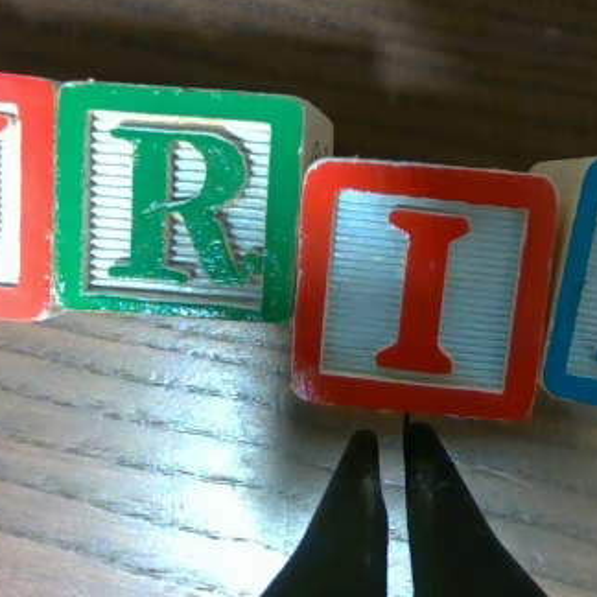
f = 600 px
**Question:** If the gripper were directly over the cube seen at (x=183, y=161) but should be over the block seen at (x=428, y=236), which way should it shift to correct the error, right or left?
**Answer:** right

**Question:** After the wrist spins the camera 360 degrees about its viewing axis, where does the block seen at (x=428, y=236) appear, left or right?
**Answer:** right

